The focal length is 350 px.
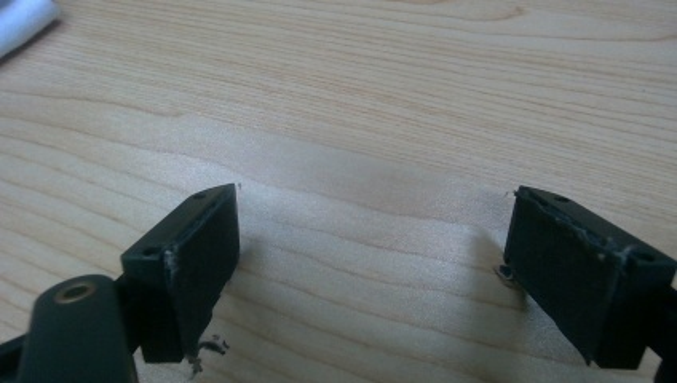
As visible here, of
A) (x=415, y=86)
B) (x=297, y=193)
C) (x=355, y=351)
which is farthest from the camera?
(x=415, y=86)

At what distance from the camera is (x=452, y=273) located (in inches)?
3.94

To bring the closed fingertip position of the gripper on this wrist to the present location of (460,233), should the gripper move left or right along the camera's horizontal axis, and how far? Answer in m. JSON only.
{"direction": "right", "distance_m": 0.029}

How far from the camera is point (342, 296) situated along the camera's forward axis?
97 mm

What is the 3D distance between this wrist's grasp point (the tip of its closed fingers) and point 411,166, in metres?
0.02

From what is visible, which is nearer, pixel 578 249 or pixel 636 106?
pixel 578 249

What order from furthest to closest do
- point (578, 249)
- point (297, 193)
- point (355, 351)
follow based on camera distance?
point (297, 193) > point (355, 351) > point (578, 249)

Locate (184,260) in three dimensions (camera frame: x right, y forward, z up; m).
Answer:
(-0.029, 0.065, -0.013)

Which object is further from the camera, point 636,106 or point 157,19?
point 157,19

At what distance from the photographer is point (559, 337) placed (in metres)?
0.09

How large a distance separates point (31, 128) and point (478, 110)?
0.538 feet

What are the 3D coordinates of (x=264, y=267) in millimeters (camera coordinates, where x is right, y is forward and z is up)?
(-21, 101, -22)

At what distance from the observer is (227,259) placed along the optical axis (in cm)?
9.2

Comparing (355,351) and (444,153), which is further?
(444,153)

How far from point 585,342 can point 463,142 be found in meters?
0.07

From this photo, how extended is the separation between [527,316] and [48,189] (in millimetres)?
153

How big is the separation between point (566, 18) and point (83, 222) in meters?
0.21

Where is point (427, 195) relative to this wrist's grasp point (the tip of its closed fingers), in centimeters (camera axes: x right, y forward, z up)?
(2.0, 0.0, 0.5)

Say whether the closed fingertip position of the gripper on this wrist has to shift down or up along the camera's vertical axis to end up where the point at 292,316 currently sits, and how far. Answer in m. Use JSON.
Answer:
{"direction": "down", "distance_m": 0.028}

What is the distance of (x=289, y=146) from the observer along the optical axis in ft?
0.40

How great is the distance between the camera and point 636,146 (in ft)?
0.40

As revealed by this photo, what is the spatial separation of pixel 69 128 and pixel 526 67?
17.6 centimetres

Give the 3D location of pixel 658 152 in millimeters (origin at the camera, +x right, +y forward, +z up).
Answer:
(112, 120, 13)

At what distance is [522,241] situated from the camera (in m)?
0.08

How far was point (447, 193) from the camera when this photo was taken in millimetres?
112

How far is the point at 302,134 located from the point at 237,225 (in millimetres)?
42

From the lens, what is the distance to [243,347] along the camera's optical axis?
0.09 metres
